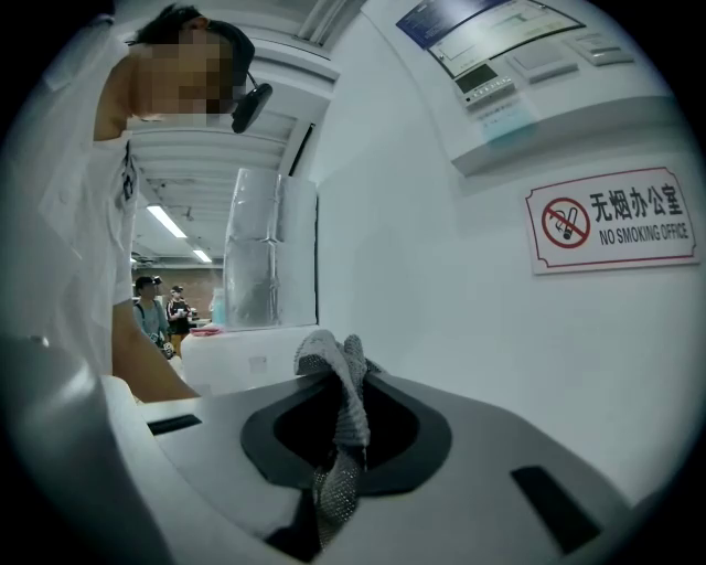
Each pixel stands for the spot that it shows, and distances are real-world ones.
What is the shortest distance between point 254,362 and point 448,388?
0.551m

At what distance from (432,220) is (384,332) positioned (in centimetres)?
26.3

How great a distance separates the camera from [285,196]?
66.8 cm

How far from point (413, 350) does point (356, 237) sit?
340 millimetres

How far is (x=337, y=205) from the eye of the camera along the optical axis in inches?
23.60

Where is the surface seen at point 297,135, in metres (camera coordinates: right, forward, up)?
(-0.519, 1.170, 1.370)

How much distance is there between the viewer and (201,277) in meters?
3.913

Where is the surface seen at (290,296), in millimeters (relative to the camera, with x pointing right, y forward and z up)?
(-257, 647, -49)

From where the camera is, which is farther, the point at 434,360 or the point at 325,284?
the point at 325,284

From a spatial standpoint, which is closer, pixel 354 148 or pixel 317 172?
pixel 354 148

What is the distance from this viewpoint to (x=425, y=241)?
29.6cm

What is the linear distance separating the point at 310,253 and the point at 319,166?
21.70 inches

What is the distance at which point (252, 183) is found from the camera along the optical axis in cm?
58.4

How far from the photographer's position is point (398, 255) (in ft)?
1.150

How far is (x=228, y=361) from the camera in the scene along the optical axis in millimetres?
420

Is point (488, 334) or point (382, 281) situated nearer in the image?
point (488, 334)

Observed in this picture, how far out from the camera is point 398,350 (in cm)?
33.4
